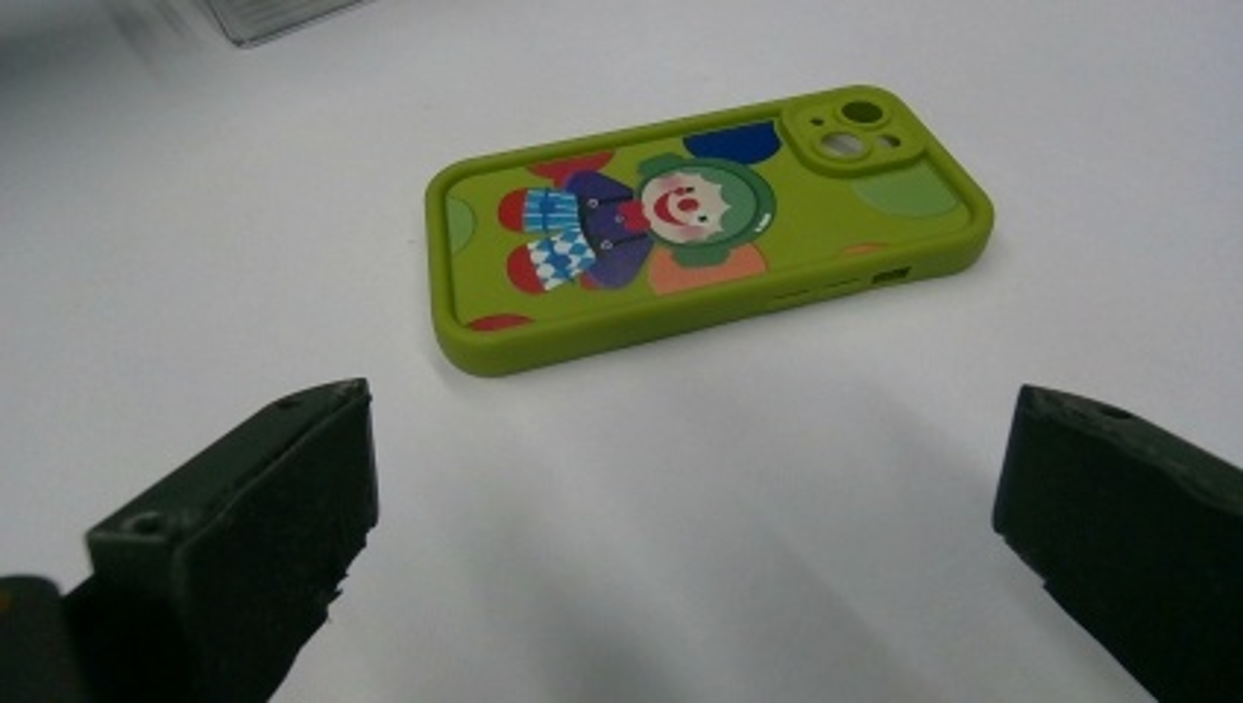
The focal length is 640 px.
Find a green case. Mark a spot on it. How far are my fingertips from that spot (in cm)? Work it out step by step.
Where the fingertips would meet: at (672, 388), depth ~ 11.2 cm
Green case: at (622, 238), depth ~ 17.3 cm
Ahead = object depth - fingertip depth = 17.3 - 11.2 = 6.1 cm
Right of the fingertips ~ -0.8 cm
Down from the fingertips ~ -3.7 cm
Distance = sqrt(ahead**2 + right**2 + down**2) = sqrt(6.1**2 + (-0.8)**2 + (-3.7)**2) = 7.2 cm
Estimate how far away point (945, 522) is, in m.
0.13
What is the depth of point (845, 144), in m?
0.19
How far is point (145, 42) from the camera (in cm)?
28.8
